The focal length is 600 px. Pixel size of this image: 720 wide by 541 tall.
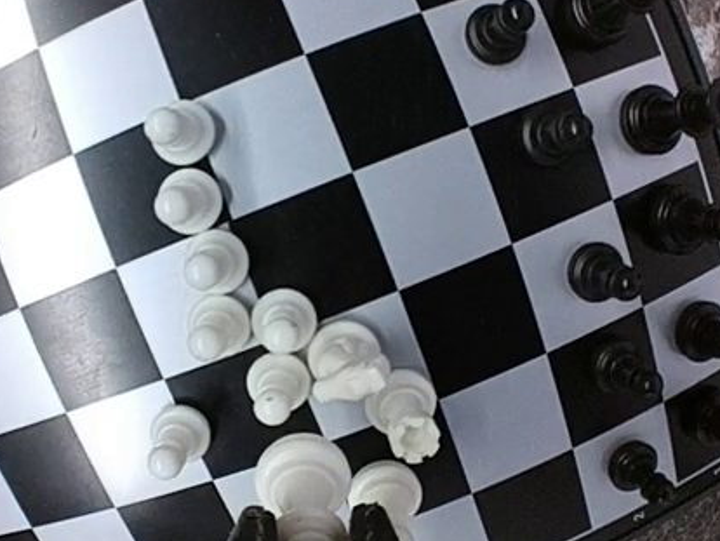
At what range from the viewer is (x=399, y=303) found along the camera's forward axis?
15.0 centimetres

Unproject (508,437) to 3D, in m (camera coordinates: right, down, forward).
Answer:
(0.041, 0.046, 0.158)

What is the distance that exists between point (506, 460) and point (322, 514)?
0.09 metres

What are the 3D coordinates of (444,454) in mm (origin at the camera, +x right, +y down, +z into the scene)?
(23, 50, 157)

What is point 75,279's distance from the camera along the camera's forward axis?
143 millimetres

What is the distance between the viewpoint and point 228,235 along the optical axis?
0.459 ft

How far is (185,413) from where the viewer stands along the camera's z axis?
0.14m

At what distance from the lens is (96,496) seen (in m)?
0.15

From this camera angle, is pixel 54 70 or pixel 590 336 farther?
pixel 590 336

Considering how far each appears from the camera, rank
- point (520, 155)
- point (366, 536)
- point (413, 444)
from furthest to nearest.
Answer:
point (520, 155) → point (413, 444) → point (366, 536)

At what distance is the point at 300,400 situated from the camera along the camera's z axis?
0.478 ft

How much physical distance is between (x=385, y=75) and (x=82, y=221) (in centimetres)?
8.6

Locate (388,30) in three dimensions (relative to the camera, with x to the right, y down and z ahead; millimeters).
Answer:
(8, -60, 140)

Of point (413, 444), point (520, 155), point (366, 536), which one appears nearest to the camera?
point (366, 536)

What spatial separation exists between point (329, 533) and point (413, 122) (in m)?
0.10

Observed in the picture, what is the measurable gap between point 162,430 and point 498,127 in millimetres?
115

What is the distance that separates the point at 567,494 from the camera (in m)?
0.16

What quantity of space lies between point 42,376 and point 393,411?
0.10m

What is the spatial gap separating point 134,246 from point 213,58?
5.1 cm

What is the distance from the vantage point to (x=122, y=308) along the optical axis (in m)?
0.14

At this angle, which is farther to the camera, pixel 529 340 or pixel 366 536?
pixel 529 340

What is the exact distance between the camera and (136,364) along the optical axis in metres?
0.15

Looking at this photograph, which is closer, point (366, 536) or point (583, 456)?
point (366, 536)
